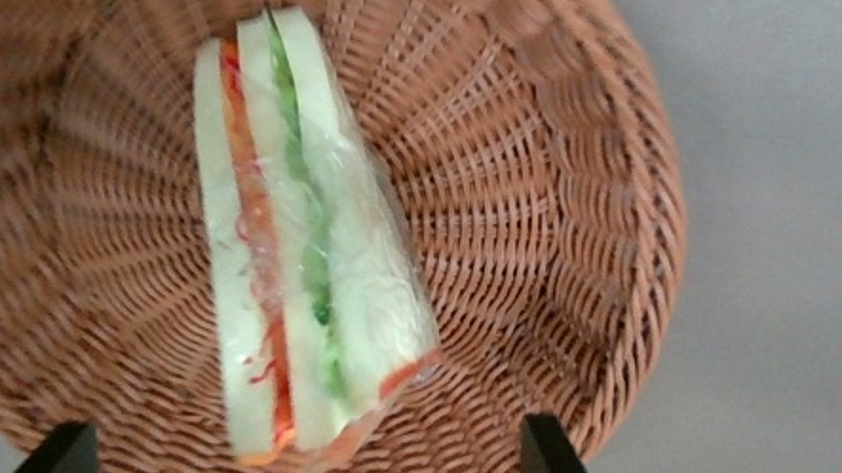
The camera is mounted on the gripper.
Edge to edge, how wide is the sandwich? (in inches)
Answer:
My estimate is 2.4in.
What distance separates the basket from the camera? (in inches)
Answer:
Its depth is about 11.3in.
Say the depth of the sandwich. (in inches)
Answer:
I'd say 8.5in.
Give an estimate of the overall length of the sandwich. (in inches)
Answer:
Approximately 6.0in.
